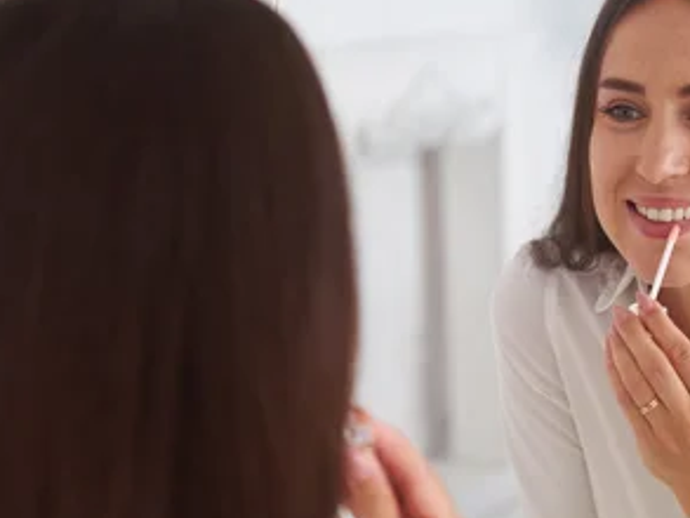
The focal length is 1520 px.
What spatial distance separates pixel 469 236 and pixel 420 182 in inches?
1.8

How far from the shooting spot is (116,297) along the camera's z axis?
0.49 m

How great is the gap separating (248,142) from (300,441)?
0.10 metres

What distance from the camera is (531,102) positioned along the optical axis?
76 centimetres

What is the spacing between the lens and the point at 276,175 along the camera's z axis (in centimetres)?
51

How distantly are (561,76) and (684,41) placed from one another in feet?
0.22

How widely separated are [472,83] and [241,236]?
308 mm

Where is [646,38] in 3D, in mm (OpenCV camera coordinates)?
(142, -103, 714)

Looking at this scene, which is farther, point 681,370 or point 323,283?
point 681,370

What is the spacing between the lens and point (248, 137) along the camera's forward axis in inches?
20.0

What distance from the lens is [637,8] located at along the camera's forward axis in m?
0.71

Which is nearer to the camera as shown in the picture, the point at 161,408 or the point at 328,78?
the point at 161,408

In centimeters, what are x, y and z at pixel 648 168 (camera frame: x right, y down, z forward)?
(14, -4, 72)

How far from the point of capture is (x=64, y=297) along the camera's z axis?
497 millimetres

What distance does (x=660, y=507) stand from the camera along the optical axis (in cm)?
73

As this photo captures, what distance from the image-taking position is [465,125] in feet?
2.57

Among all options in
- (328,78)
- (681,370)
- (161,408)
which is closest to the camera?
(161,408)

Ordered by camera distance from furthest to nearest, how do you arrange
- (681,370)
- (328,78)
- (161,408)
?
(328,78) → (681,370) → (161,408)

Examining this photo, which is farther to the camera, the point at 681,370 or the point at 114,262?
the point at 681,370

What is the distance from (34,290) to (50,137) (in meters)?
0.05

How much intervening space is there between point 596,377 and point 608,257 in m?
0.06

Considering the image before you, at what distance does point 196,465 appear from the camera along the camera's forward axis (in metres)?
0.50

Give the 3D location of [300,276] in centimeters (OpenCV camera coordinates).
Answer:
(-1, 1, 51)
